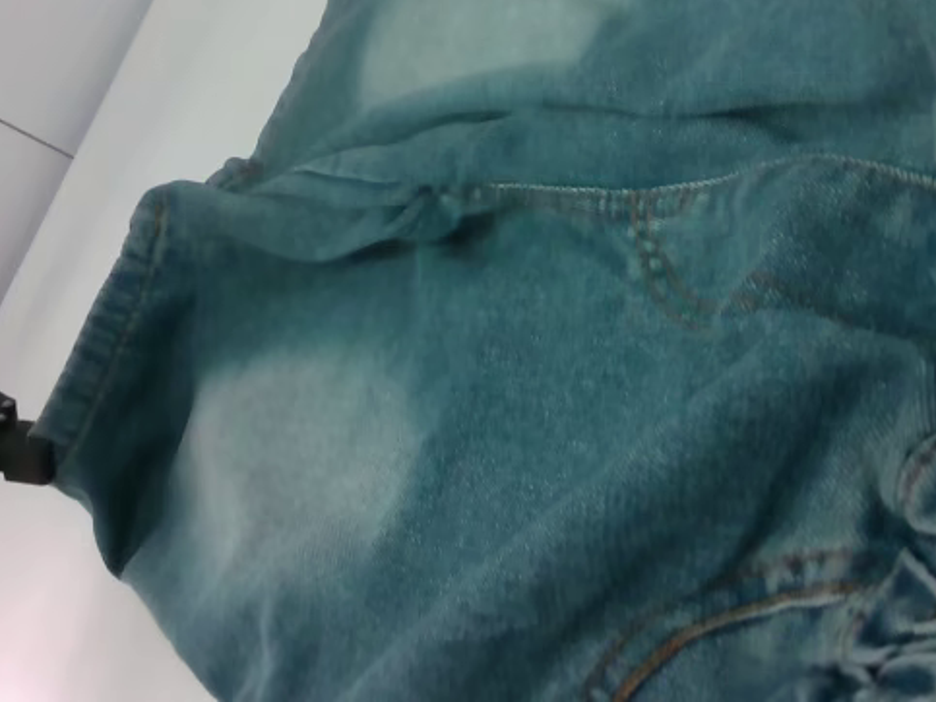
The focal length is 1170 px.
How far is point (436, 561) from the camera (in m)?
0.337
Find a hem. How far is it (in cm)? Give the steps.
Location: (123, 297)
Edges: (54, 450), (163, 208)
Apparent size = √((163 − 54)² + (450 − 208)²) = 265 px
Actual size ≈ 12.2 cm
Distance from the camera = focal length × actual size / apparent size = 1170 × 12.2 / 265 = 53.9 cm
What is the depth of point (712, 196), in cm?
30.7
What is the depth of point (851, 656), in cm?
22.1
